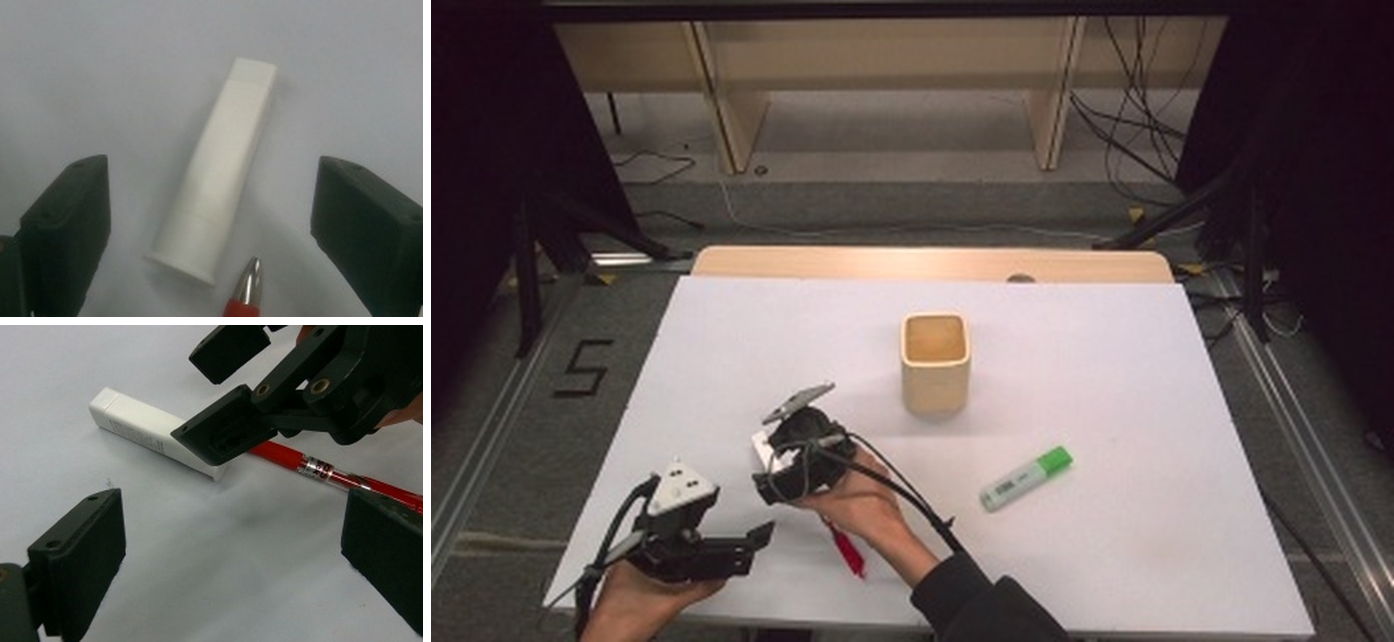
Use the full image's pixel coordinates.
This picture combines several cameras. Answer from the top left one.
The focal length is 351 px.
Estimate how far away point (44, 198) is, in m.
0.07
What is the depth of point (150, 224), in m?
0.14
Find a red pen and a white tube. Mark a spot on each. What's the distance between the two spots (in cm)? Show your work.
Red pen: pixel (238, 313), depth ≈ 11.6 cm
White tube: pixel (217, 174), depth ≈ 12.6 cm
Gap across the image ≈ 4.6 cm
Depth gap = 12.6 - 11.6 = 1.0 cm
Distance = √(gap across the image² + depth gap²) = √(4.6² + 1.0²) = 4.7 cm
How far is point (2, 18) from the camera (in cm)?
20.8
